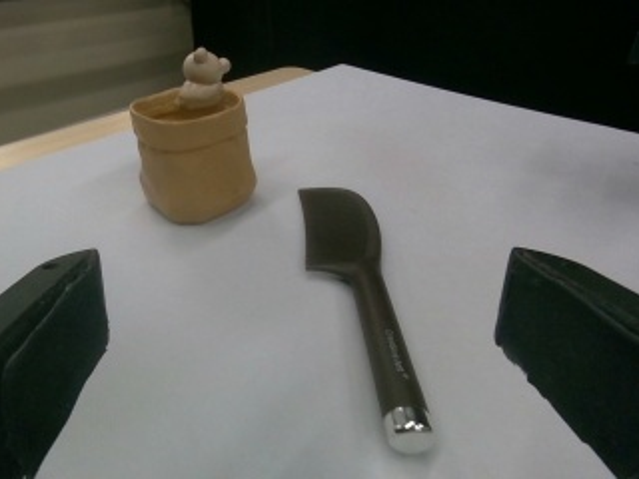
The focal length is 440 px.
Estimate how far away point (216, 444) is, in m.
0.184
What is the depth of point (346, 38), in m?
1.114
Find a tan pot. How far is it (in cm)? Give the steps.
Location: (198, 174)
Endpoints: (142, 162), (248, 146)
Span in the image = sqrt((248 - 142)^2 + (162 - 146)^2) = 107 px
Real span ≈ 7.4 cm
Depth = focal length * real span / span in the image = 440 * 7.4 / 107 = 30.4 cm
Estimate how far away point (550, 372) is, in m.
0.078
